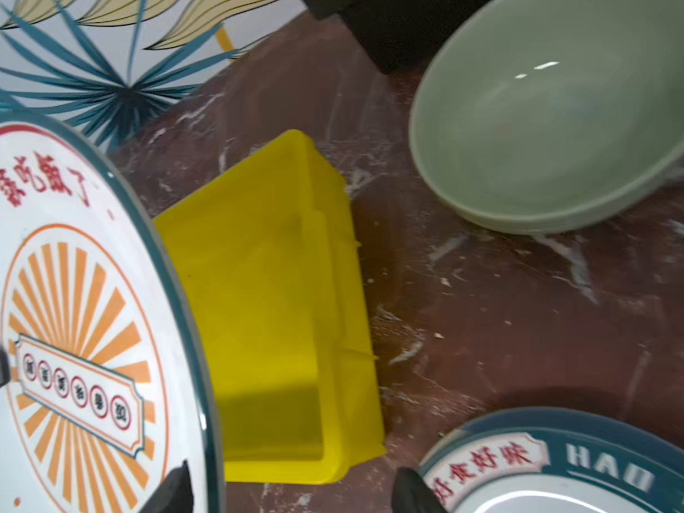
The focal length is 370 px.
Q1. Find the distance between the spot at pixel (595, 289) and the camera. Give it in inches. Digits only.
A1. 10.6

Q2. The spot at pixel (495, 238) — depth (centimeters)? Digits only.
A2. 30.8

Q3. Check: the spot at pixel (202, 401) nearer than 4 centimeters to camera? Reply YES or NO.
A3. NO

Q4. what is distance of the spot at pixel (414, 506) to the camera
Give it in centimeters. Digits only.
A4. 7.9

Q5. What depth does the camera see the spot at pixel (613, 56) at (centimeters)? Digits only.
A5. 28.1

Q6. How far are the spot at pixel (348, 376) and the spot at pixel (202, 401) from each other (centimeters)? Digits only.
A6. 18.9

